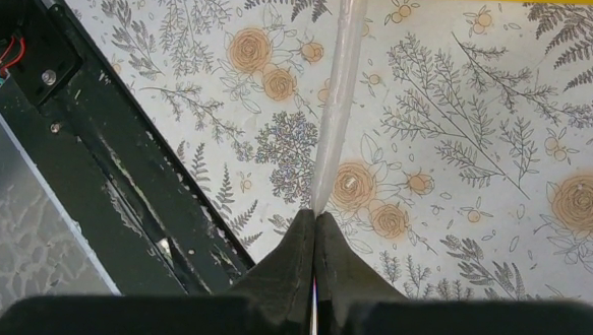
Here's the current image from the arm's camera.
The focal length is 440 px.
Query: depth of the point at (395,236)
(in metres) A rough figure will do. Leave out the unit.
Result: 0.35
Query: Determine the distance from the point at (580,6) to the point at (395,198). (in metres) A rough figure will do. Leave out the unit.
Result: 0.20
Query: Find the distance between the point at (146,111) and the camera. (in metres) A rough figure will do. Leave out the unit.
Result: 0.42
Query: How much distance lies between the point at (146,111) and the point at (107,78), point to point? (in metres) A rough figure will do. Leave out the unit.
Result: 0.06
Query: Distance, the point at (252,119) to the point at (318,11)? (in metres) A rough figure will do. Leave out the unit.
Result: 0.11
